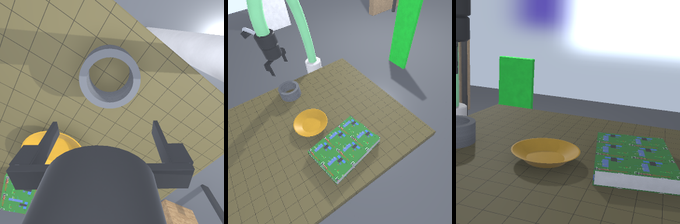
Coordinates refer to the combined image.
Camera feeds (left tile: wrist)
(1) Let me know the depth of the point at [4, 102]. Roughly is fine. Answer in a sentence.
Solution: By my estimate, the point at [4, 102] is 13 inches from the camera.
(2) I want to know how far the point at [180, 211] is from the camera. Roughly is fine. Answer in a sentence.
Solution: Relative to the camera, the point at [180, 211] sits at a depth of 77 inches.
(3) Estimate how far the point at [205, 112] lies from the point at [191, 18] in the physical scene. Roughly is fine. Answer in a sentence.
Solution: A straight line from the point at [191, 18] to the point at [205, 112] would be 36 inches long.
(4) Quick one: depth of the point at [138, 98]? Roughly is fine. Answer in a sentence.
Solution: In camera coordinates, the point at [138, 98] has a depth of 13 inches.
(5) Compared with the point at [96, 37], is the point at [191, 18] closer to the camera? Return a boolean.
Solution: False
(6) What's the length of the vector from the point at [96, 37] to the point at [120, 122]? Roughly is fine. Answer in a sentence.
Solution: A string stretched from the point at [96, 37] to the point at [120, 122] would measure 7 inches.
(7) Is the point at [205, 112] less than 30 inches away from where the picture was taken? Return a boolean.
Solution: True
